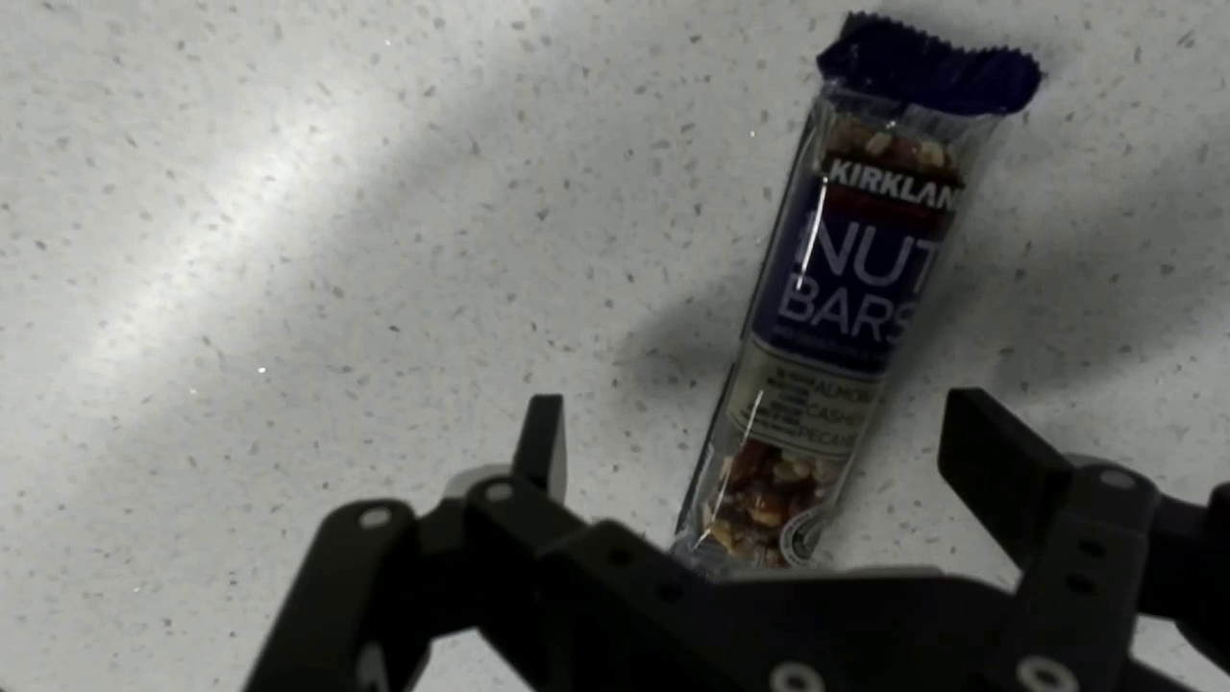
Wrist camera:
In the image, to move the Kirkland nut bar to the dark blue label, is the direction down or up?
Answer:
down
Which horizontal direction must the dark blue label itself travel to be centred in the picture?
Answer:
left
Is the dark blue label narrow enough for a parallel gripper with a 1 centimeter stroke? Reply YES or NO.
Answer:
NO
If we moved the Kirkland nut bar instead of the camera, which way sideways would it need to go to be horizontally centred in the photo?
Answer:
left
